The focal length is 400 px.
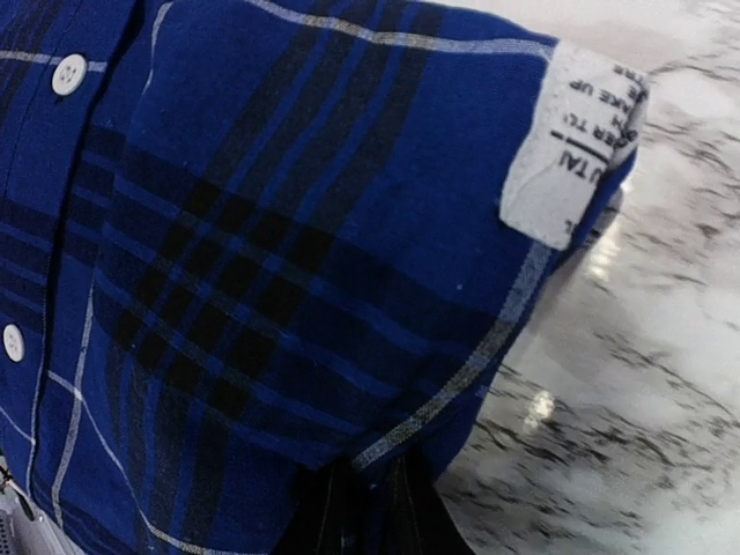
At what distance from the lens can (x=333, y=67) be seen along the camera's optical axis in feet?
0.28

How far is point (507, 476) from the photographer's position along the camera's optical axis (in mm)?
83

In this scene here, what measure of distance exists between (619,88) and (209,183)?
96 millimetres

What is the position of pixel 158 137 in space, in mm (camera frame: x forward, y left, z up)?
(95, 55, 38)

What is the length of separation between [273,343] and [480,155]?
0.06 m

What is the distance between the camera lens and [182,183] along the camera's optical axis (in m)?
0.10

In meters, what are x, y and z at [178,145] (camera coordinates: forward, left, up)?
(0.095, 0.048, 0.034)

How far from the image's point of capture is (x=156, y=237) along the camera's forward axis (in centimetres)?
9.6

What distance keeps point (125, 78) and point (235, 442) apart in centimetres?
12.2

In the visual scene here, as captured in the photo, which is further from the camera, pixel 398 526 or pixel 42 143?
pixel 42 143

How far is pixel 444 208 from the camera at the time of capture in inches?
3.13

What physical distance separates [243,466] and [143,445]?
31 mm

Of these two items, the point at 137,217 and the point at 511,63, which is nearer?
the point at 511,63

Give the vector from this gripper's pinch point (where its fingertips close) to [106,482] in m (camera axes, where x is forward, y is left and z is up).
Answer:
(0.015, 0.091, -0.022)

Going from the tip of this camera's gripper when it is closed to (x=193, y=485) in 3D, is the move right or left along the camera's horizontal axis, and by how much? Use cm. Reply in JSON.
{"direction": "left", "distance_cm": 4.4}

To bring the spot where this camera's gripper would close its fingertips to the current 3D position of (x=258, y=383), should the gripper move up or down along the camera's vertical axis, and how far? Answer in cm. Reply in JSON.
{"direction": "up", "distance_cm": 2.7}

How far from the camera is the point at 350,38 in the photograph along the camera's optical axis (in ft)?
0.28

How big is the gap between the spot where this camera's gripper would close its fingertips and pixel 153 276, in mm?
76

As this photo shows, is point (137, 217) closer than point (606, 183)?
No

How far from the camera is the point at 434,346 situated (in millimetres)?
80

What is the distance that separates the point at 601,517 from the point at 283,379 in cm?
8.3

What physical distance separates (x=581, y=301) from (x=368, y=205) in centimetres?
5.2

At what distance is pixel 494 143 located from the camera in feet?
0.25

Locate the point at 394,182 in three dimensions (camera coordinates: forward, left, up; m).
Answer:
(0.082, -0.007, 0.020)

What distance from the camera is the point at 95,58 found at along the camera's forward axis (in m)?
0.11
